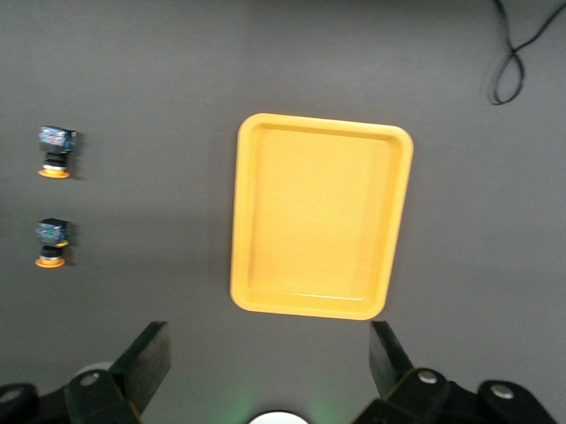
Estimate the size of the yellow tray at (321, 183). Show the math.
Physical span ≈ 33.4 cm
Opposite edges: (310, 315), (327, 120)
Span in pixels = √((327 - 310)² + (315 - 120)²) = 196 px
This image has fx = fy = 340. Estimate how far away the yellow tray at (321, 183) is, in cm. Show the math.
Depth = focal length · physical span / span in pixels = 340 · 33.4 / 196 = 57.9 cm
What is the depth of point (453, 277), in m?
0.605
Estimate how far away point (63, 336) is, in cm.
65.1
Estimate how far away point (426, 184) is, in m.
0.560
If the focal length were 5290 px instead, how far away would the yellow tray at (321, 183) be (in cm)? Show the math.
Depth = focal length · physical span / span in pixels = 5290 · 33.4 / 196 = 901.5 cm
